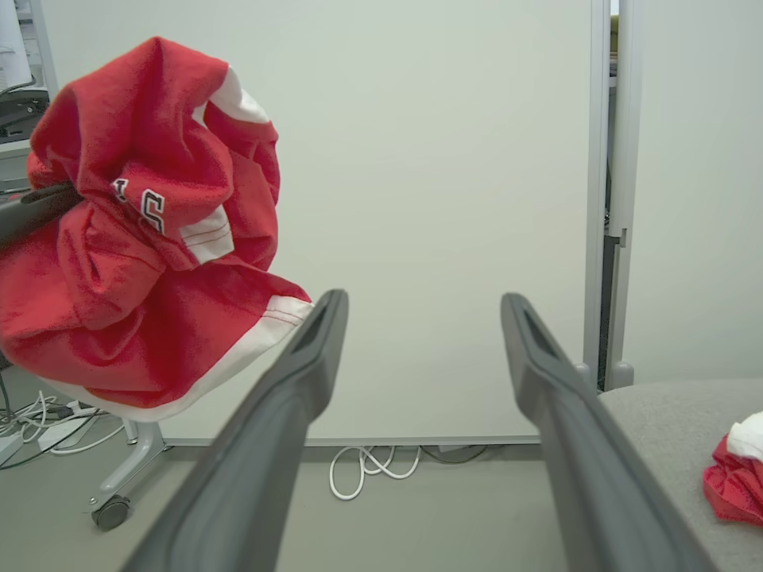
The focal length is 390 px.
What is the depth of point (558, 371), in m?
0.080
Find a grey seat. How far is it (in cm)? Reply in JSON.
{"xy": [675, 415], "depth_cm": 41.8}
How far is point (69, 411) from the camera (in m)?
1.149
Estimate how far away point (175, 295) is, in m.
0.207
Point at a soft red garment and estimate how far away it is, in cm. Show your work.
Pixel: (139, 303)
Edges: (50, 107), (231, 375)
Span in the image = sqrt((231 - 50)**2 + (375 - 107)**2) = 323 px
Physical span ~ 14.3 cm
Depth = focal length * physical span / span in the image = 390 * 14.3 / 323 = 17.3 cm
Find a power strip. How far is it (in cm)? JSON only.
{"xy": [71, 426], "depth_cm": 108.8}
